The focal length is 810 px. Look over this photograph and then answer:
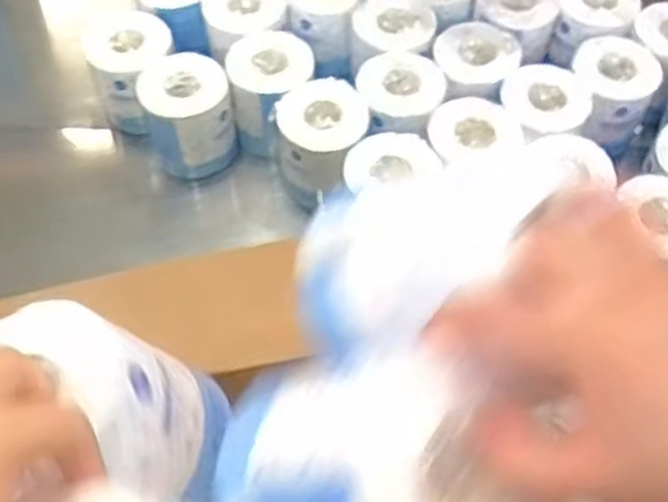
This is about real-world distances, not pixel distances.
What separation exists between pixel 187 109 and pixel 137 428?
592mm

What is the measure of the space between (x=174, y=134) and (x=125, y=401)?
587 millimetres

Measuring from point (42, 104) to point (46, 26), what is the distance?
0.117m

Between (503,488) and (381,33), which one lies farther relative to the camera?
(381,33)

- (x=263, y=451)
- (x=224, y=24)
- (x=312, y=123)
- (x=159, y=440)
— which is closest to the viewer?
(x=263, y=451)

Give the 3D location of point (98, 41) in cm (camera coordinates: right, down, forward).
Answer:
(-27.2, -24.2, 93.7)

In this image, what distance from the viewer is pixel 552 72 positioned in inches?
36.26

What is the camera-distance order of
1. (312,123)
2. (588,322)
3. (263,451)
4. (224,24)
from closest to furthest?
(588,322)
(263,451)
(312,123)
(224,24)

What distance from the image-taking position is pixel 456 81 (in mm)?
920

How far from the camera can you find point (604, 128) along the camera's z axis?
0.946m

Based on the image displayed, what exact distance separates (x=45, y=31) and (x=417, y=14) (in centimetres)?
60.1

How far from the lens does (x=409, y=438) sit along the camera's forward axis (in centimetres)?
28.1

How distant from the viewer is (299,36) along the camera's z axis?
1007 mm

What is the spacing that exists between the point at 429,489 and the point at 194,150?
703 millimetres

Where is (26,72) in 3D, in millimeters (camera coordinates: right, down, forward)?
(-470, -273, 1236)

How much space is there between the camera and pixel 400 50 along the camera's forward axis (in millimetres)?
937

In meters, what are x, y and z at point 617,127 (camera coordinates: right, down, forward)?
(0.331, -0.145, 0.943)

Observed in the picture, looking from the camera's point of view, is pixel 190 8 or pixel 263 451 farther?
pixel 190 8

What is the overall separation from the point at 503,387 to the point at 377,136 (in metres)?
0.606

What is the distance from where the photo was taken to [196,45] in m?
1.004

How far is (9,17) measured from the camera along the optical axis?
1215mm

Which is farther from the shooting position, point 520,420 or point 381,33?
point 381,33

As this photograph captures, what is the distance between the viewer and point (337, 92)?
90.2cm
